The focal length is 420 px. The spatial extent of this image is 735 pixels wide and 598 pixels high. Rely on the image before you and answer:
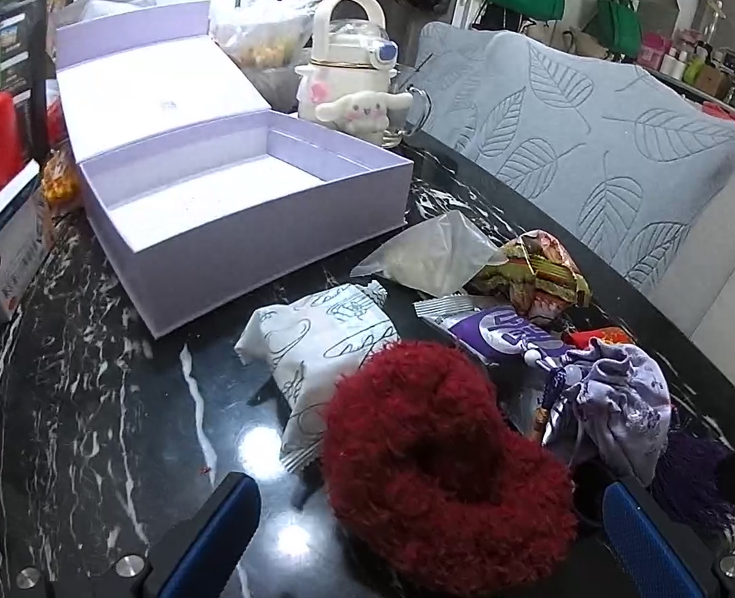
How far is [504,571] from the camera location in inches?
4.19

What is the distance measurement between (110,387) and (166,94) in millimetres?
347

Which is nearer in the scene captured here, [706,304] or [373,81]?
[373,81]

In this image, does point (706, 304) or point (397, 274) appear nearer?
point (397, 274)

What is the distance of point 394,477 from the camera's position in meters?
0.12

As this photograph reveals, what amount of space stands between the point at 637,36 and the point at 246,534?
9.233 ft

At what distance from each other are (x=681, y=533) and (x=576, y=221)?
1.651ft

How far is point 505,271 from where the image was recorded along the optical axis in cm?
23.1

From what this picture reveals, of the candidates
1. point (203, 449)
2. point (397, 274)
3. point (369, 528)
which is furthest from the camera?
point (397, 274)

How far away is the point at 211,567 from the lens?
0.247ft

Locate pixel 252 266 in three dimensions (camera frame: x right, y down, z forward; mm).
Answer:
(-73, -22, 258)

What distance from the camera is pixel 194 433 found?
0.18m

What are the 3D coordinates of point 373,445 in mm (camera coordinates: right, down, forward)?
(1, 42, 117)

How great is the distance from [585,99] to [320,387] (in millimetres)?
579

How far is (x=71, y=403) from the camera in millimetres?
183

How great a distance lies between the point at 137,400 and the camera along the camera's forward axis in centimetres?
19.1

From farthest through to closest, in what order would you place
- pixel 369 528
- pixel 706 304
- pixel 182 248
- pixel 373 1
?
1. pixel 706 304
2. pixel 373 1
3. pixel 182 248
4. pixel 369 528

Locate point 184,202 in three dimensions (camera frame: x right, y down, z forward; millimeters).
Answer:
(-172, -93, 357)

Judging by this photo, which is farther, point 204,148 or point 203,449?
point 204,148

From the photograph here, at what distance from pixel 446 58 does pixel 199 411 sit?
1029mm

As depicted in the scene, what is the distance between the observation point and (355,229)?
1.021 feet

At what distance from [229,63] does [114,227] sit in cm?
35.2

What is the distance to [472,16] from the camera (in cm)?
166.8
